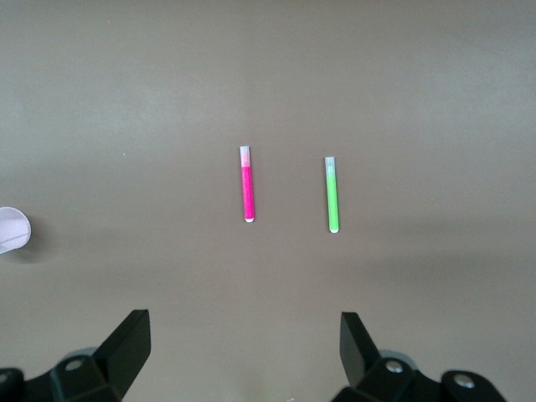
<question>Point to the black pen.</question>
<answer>I can't tell, because I don't see any black pen.</answer>
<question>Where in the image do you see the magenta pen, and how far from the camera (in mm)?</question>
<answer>246,187, 574 millimetres</answer>
